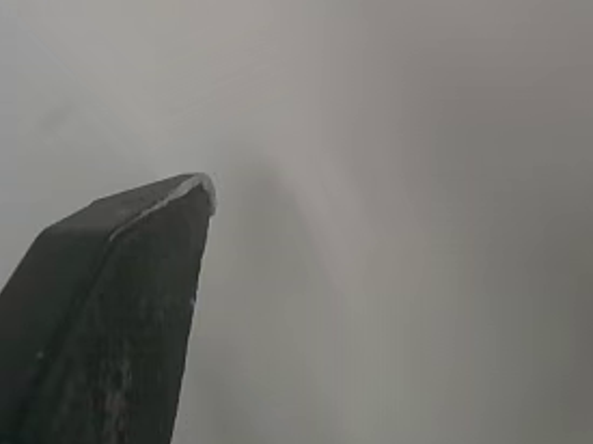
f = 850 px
Are the camera and the spot at [557, 59] separated by more than 200 mm? Answer: Nope
How far is the spot at [298, 436] located from the spot at [410, 100], in mm? Answer: From the spot at [298, 436] to the spot at [410, 100] it is 51 mm.
Measure the straight-line distance from the spot at [557, 59] to the spot at [72, 162]. Answer in mm. Answer: The distance of the spot at [557, 59] from the spot at [72, 162] is about 72 mm.
